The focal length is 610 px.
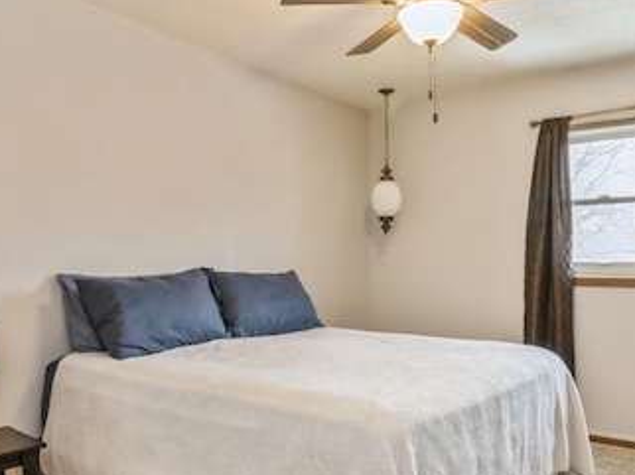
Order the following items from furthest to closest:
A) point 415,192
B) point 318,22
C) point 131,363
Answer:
1. point 415,192
2. point 318,22
3. point 131,363

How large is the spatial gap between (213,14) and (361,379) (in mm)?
2044

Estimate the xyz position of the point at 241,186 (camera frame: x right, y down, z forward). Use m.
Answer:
(-0.48, -0.31, 3.84)

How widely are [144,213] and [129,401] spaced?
1.24 m

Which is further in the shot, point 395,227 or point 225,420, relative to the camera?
point 395,227

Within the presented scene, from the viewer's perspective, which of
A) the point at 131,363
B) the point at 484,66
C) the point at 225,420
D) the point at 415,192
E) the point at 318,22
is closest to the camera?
the point at 225,420

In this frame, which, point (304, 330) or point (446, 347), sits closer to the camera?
point (446, 347)

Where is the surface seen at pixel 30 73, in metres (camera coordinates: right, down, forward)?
(-1.28, -0.72, 2.75)

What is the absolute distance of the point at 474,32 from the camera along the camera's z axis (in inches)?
104

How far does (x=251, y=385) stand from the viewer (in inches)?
78.6

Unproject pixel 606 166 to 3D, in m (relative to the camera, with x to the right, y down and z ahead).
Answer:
(1.87, -0.44, 4.05)

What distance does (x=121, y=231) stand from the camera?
3.09 metres

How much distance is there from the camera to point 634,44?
363 centimetres

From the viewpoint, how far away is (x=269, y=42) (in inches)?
139

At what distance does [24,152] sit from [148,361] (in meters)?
1.10

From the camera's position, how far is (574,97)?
4.09 m

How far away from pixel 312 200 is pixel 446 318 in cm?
134

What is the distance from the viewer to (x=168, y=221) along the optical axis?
3.34 m

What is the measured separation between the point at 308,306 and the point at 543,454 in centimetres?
165

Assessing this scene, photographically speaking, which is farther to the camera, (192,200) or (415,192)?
(415,192)

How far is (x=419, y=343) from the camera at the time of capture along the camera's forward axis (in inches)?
116

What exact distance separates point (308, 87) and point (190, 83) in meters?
1.11

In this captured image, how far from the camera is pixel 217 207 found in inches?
144
